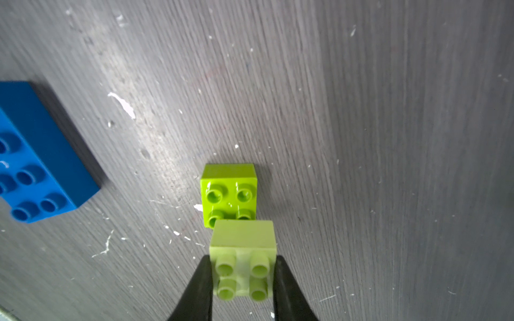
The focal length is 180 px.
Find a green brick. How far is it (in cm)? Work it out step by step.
Pixel: (243, 243)
Edges: (210, 259), (275, 261)
Apparent span = √((275 − 210)² + (261 − 259)²) = 65 px
Physical span ≈ 3.1 cm
Distance = focal length × physical span ÷ apparent span = 180 × 3.1 ÷ 65 = 8.6 cm
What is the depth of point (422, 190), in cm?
13.4
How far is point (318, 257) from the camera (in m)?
0.153
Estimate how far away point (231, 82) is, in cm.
9.8
